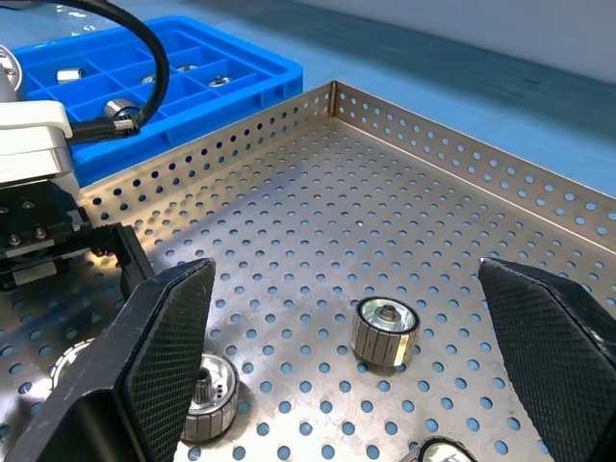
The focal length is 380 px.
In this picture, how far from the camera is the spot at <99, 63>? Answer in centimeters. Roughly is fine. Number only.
41
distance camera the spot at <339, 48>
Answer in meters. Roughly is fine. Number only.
0.53
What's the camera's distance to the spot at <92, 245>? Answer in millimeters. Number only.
208
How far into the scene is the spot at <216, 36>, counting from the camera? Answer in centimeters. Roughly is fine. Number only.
41
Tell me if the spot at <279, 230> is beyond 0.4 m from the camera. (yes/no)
No.
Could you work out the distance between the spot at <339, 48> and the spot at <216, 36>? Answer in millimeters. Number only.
192
